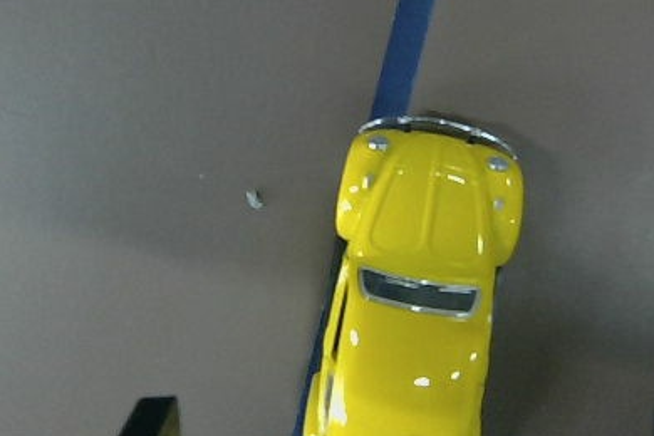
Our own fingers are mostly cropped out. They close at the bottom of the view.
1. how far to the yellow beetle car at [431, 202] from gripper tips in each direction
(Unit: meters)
Move the gripper 0.007 metres right, 0.038 metres up and 0.036 metres forward.
